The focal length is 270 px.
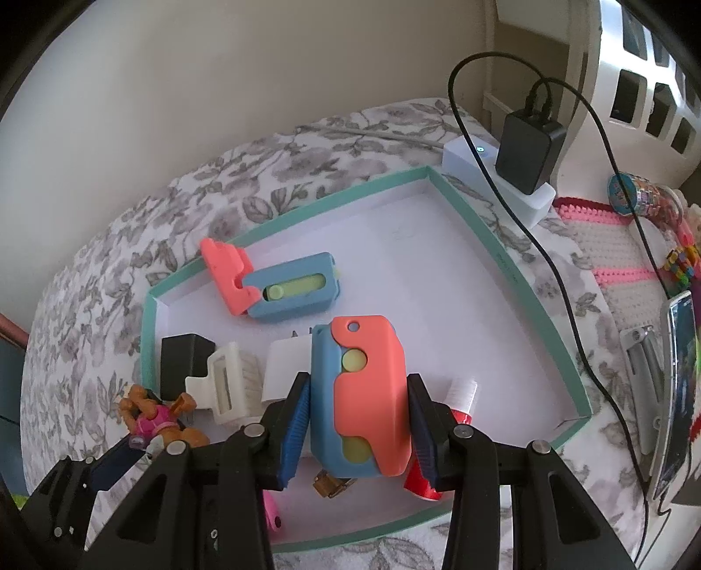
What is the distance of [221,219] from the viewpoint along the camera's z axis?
0.26m

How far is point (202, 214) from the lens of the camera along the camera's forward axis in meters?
0.28

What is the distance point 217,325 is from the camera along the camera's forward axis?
0.680ft

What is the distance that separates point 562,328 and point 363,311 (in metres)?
0.15

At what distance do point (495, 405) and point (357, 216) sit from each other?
0.18 metres

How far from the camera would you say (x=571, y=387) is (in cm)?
12.3

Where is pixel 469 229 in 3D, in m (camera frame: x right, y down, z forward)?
(0.089, -0.062, 0.191)

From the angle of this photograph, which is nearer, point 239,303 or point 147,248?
point 239,303

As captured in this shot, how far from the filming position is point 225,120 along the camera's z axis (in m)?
0.33

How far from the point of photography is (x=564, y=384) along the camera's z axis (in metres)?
0.13

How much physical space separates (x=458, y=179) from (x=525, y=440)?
0.24m

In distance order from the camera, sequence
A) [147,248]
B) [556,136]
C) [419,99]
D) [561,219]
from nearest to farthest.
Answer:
[556,136] < [561,219] < [147,248] < [419,99]

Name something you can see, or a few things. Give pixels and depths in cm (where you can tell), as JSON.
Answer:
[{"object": "phone", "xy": [679, 386]}, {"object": "blue-and-coral folding toy", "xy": [364, 395], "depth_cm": 10.3}]

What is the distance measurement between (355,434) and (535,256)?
196mm

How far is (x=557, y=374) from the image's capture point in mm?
135

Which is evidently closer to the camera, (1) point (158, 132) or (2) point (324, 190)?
(2) point (324, 190)

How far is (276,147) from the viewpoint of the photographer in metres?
0.32

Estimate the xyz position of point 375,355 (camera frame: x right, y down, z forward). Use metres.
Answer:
(0.008, 0.019, 0.110)
